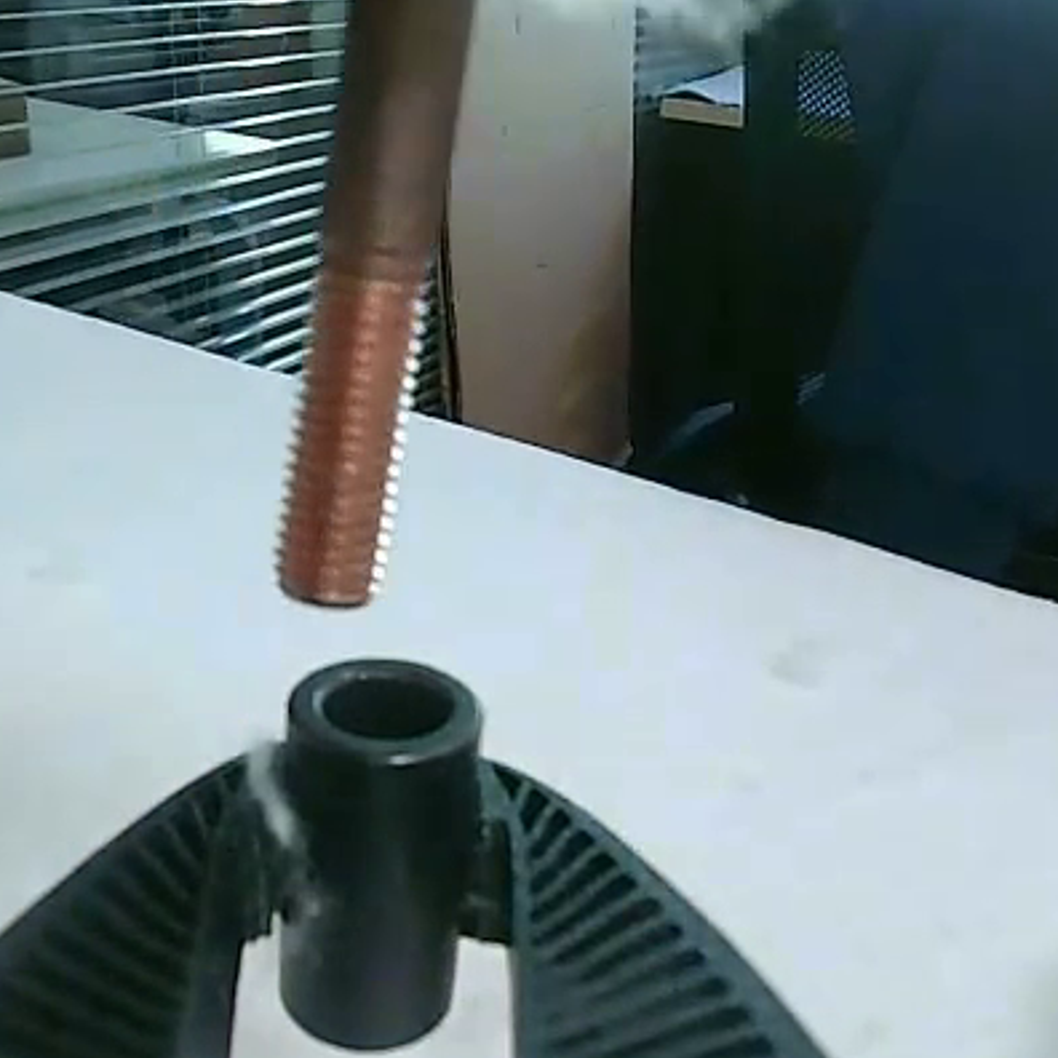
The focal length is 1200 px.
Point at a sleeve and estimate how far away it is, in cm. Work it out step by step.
Position in the image: (378, 880)
Endpoints: (366, 661), (366, 1051)
Apparent size = 1051 - 661 = 390 px
True size ≈ 4.2 cm
Depth = focal length · true size / apparent size = 1200 · 4.2 / 390 = 12.9 cm
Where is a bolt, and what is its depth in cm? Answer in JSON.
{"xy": [375, 295], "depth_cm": 9.0}
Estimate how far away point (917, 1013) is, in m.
0.273
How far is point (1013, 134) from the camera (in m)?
0.525
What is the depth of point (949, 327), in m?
0.580
